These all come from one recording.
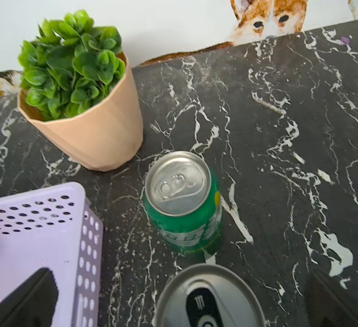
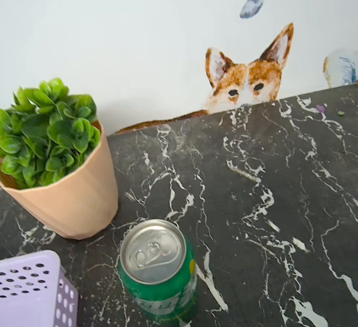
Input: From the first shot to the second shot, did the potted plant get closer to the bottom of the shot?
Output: Yes.
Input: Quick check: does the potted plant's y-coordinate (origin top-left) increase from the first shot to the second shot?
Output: Yes.
